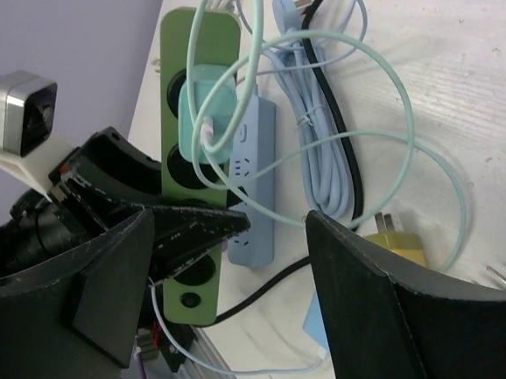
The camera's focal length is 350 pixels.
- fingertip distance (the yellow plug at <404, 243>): 13.6 centimeters
